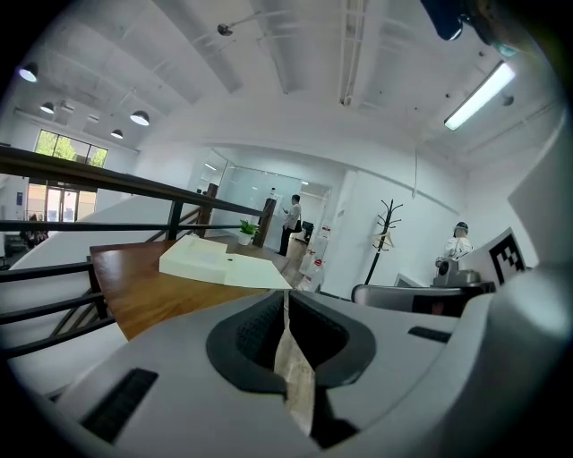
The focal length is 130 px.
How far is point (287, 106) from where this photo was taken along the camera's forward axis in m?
2.124

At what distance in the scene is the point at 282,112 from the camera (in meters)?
2.146

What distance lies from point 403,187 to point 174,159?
535.2 cm

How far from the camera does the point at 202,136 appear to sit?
2599 millimetres

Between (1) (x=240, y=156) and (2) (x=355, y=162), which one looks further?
(1) (x=240, y=156)

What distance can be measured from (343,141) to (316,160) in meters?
0.557

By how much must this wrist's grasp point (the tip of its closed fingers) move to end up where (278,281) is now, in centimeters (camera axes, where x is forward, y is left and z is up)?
(50.9, 3.9, -20.1)

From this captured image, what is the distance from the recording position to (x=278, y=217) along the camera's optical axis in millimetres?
4161

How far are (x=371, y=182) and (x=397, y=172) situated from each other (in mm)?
506

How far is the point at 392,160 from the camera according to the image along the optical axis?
1762 mm

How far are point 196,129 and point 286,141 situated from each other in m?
2.594

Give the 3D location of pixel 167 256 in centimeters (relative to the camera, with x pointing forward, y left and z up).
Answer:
(37.8, 40.8, -9.8)

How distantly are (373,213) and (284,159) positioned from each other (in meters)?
3.157

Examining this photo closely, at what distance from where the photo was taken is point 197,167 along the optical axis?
3.086m

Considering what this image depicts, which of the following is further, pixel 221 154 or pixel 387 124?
pixel 221 154

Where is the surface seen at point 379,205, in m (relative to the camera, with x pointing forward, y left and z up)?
(1.844, -1.458, 0.357)

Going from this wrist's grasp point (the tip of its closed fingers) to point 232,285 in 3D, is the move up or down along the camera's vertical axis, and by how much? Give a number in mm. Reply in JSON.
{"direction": "down", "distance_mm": 162}

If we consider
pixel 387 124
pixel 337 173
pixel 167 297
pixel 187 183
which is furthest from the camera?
pixel 337 173

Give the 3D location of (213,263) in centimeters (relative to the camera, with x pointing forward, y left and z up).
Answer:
(56.2, 32.7, -16.1)

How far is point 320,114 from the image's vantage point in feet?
6.557

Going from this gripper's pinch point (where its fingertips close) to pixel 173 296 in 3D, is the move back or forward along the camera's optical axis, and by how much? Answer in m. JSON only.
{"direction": "forward", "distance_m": 0.181}

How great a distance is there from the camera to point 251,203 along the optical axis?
4.366 meters

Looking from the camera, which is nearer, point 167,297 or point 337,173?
point 167,297

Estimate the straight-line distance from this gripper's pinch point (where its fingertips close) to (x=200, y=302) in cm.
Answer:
36.4

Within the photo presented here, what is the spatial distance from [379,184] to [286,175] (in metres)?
2.835

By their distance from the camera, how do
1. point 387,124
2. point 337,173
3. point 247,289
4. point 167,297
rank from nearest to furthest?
1. point 167,297
2. point 247,289
3. point 387,124
4. point 337,173

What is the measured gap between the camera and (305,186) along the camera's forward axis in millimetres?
4357
